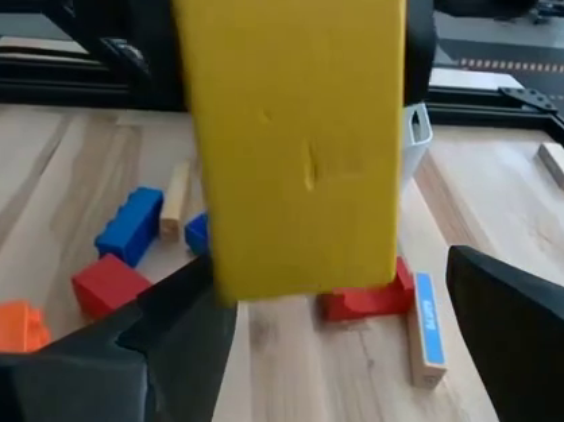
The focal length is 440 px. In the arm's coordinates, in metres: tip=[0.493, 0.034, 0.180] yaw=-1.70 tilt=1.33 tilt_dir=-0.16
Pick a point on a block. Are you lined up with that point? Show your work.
Block: at (289, 117)
Going straight down, the gripper lands at: (350, 261)
Gap right in the picture ≈ -0.018 m
Gap up in the picture ≈ -0.022 m (as if seen from straight overhead; perspective puts the point's pixel above the landing spot)
Picture right, in the arm's axes = (cos(yaw), sin(yaw)) = (cos(-1.70), sin(-1.70)) = (-0.129, -0.992)
Picture up, in the arm's axes = (-sin(yaw), cos(yaw)) = (0.992, -0.129)
Move = gap right * picture right + gap up * picture up = -0.018 * (-0.129, -0.992) + (-0.022) * (0.992, -0.129) = (-0.020, 0.021) m
New position = tip + move = (0.493, 0.034) + (-0.020, 0.021) = (0.473, 0.055) m
Distance to move = sqrt((-0.020)^2 + 0.021^2) = 0.029 m
Lined up (within 0.02 m)? 0.029 >= 0.02, so no
